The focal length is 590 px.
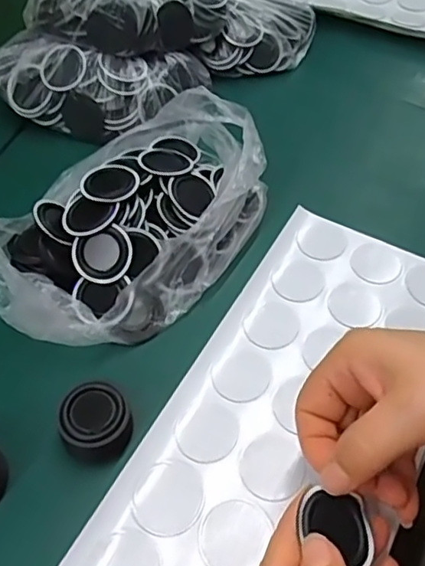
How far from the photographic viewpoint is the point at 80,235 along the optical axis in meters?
0.381

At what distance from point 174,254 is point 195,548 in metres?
0.168

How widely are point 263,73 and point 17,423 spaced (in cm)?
37.1

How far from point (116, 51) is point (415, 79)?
276 millimetres

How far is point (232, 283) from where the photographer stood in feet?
1.320

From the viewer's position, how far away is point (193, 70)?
496mm

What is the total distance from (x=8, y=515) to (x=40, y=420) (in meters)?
0.053

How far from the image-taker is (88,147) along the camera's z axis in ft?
1.606

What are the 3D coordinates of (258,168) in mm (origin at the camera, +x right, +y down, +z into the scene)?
(30, -75, 387)

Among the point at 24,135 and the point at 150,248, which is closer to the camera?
the point at 150,248

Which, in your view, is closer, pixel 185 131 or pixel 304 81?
pixel 185 131

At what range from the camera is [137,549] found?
0.307 meters

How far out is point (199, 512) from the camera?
317 mm

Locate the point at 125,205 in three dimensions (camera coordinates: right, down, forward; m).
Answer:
(-0.057, -0.051, 0.391)

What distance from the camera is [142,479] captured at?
328mm

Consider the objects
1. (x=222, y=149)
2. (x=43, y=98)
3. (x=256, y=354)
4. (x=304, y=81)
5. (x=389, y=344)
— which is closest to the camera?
(x=389, y=344)

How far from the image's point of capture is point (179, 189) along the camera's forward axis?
16.13 inches

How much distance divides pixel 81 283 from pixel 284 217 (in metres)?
0.154

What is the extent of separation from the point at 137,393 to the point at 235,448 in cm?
6.7

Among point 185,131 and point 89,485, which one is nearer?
point 89,485

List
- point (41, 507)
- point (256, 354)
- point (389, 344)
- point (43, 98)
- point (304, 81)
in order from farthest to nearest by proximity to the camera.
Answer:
point (304, 81)
point (43, 98)
point (256, 354)
point (41, 507)
point (389, 344)

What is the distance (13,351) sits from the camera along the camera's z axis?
14.66 inches

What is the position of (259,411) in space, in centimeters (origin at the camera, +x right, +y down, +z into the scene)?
(2.7, 7.5, 35.0)
